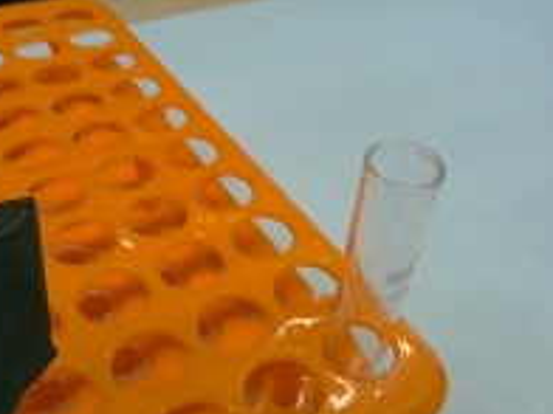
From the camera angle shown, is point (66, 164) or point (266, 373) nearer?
point (266, 373)

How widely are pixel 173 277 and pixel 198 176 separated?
0.131ft

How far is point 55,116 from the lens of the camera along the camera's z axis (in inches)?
8.46

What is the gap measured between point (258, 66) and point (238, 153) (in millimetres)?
153

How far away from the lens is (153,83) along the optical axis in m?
0.24

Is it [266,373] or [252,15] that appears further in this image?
[252,15]

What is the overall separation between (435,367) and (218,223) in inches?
2.88

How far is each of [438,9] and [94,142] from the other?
305mm

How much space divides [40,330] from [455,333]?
16.7 centimetres

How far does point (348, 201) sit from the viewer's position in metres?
0.27

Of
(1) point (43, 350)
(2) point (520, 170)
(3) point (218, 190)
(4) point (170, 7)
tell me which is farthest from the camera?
(4) point (170, 7)

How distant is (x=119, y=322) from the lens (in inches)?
6.09

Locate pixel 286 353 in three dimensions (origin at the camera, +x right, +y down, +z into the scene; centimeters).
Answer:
(0.2, 3.6, 14.9)

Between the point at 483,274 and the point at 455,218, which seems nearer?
the point at 483,274

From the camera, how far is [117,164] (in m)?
0.20

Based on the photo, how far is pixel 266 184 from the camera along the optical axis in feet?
0.64

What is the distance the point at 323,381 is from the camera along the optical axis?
14.4 cm

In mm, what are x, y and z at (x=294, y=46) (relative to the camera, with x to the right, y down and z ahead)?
(11, -97, 370)

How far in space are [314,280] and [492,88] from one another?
0.23m

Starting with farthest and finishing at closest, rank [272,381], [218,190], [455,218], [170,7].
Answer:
1. [170,7]
2. [455,218]
3. [218,190]
4. [272,381]

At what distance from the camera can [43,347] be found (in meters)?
0.09

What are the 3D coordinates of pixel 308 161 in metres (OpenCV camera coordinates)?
(0.015, -0.021, 0.286)

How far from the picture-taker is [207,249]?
0.17 m
